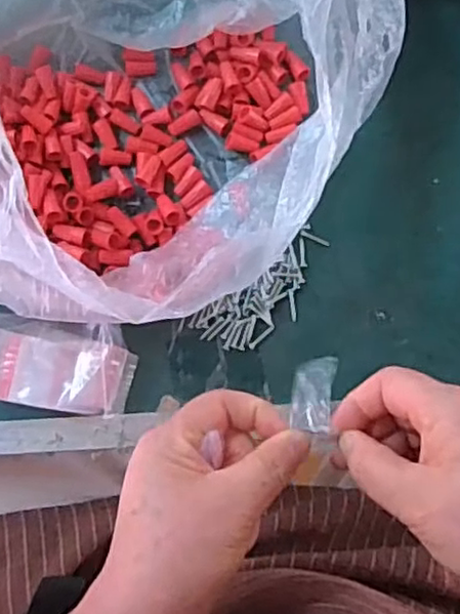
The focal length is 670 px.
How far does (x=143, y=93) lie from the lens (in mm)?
458

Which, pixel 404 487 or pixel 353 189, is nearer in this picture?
pixel 404 487

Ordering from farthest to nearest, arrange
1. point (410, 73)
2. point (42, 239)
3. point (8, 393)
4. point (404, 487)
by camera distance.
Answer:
1. point (410, 73)
2. point (8, 393)
3. point (42, 239)
4. point (404, 487)

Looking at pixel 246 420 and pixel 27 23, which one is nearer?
pixel 246 420

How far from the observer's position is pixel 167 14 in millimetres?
430

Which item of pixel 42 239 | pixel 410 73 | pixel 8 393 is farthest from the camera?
pixel 410 73

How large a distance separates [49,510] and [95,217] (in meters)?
0.20

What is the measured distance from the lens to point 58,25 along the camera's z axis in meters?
0.44

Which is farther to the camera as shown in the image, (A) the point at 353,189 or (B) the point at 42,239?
(A) the point at 353,189

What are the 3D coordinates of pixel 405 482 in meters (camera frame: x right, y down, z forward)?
(0.078, 0.078, 0.322)

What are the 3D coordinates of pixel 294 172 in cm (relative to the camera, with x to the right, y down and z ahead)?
(3.8, -8.0, 39.7)

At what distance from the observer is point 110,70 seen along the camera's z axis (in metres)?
0.46

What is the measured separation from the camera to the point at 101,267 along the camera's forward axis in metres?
0.43

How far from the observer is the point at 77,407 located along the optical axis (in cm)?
42.0

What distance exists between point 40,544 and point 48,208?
0.709ft

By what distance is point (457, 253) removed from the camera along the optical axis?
45.5cm

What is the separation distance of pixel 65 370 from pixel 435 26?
353mm

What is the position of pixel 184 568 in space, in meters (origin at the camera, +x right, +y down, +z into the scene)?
(-0.020, 0.111, 0.301)

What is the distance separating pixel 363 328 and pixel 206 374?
10.6 cm

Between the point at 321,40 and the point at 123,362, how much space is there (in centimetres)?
22.9

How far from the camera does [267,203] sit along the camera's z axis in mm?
414

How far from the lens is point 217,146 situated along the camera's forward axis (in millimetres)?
455
